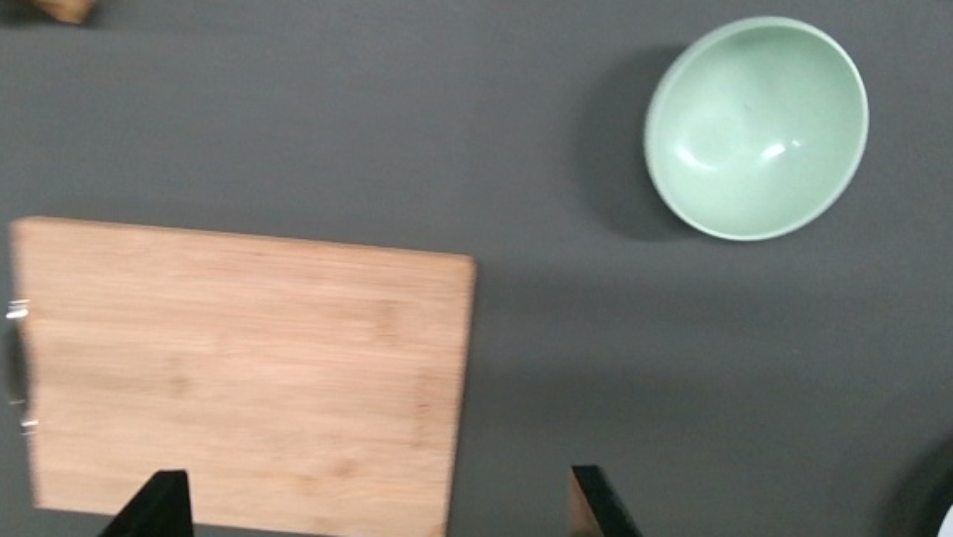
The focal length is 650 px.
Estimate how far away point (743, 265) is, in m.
0.472
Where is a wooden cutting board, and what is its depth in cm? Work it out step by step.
Pixel: (286, 370)
Opposite edges: (28, 360), (461, 401)
Apparent size = √((461 − 28)² + (401 − 360)²) = 435 px
Physical size ≈ 33.5 cm
Depth = focal length × physical size / apparent size = 650 × 33.5 / 435 = 50.1 cm
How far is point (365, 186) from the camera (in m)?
0.465
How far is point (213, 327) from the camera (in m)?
0.484
